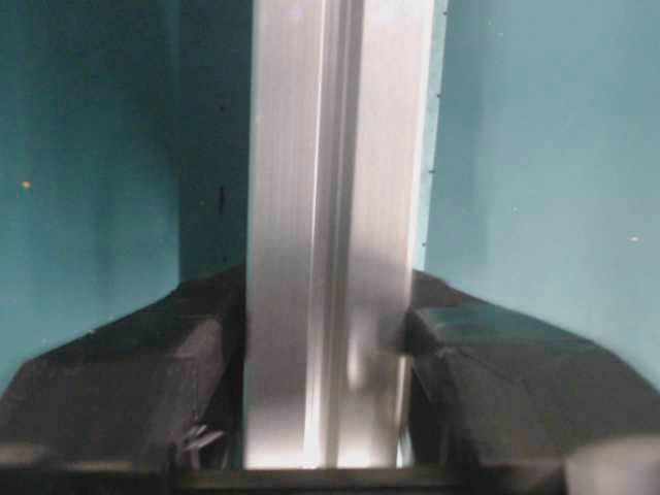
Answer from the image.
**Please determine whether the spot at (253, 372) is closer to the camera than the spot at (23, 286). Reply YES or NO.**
YES

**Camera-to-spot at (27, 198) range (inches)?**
7.0

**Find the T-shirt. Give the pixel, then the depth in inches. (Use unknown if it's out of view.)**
unknown

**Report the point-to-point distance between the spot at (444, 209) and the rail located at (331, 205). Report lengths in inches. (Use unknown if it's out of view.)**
2.8

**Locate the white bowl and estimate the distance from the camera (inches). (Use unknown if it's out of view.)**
unknown

